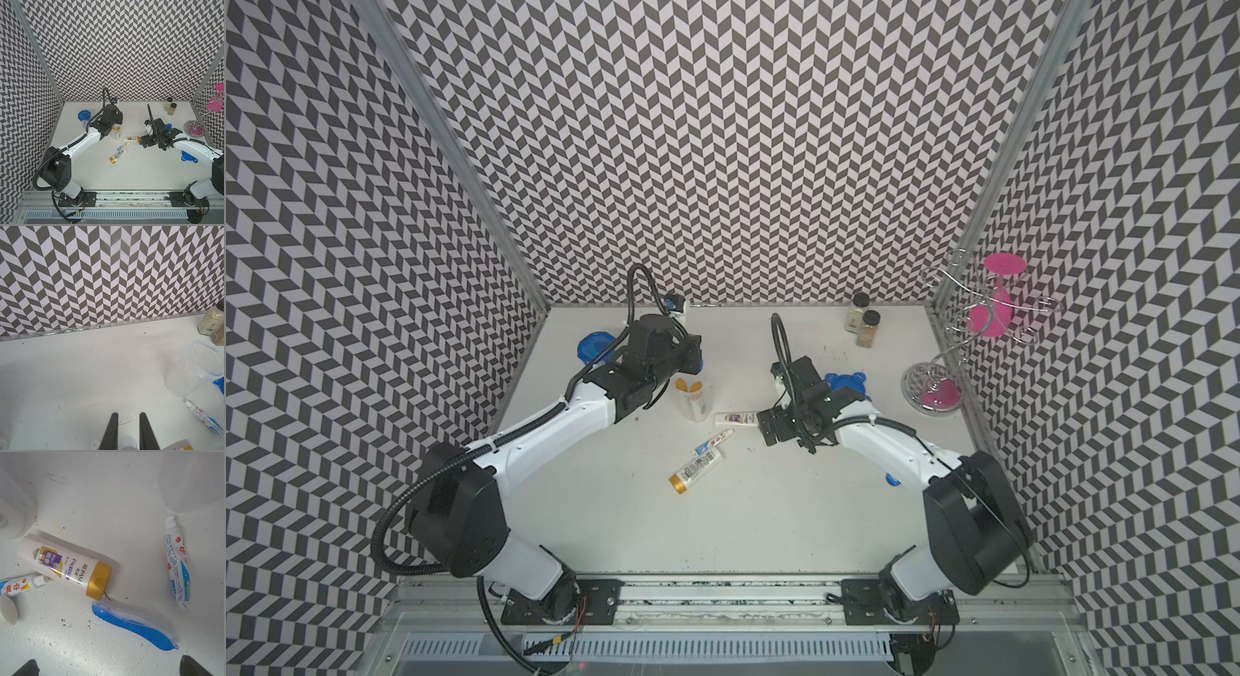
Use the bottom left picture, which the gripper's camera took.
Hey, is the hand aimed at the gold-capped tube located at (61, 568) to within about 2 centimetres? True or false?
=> false
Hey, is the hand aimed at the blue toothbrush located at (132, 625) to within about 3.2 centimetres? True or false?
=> false
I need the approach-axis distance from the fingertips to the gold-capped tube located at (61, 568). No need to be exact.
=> 10 centimetres
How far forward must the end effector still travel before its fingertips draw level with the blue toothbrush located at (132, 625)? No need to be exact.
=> 7 centimetres
